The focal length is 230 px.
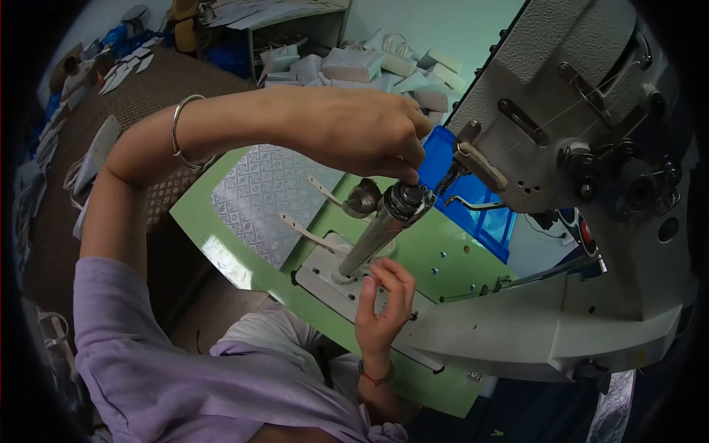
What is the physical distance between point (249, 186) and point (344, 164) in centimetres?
46.2

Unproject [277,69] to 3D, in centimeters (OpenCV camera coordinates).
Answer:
(-72.0, -132.1, 157.4)

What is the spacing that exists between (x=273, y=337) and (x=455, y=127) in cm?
57.0

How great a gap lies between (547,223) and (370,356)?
26.7 cm

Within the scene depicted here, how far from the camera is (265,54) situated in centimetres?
155.8

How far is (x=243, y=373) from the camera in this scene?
0.15m

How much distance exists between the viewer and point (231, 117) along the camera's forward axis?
119 millimetres

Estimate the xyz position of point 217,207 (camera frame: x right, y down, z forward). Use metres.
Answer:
(-0.367, -0.035, 0.503)

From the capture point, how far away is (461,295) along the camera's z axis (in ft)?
2.21

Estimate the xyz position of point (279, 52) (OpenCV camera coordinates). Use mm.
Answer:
(-750, -1569, 1585)

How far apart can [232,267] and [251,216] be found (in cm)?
16.7

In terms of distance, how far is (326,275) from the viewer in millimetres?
579

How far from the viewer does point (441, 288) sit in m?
0.68

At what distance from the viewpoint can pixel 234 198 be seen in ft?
1.68

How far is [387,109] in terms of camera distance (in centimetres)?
14.3

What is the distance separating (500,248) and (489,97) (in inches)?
34.02

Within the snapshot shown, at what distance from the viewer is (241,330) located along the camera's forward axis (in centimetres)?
47.2
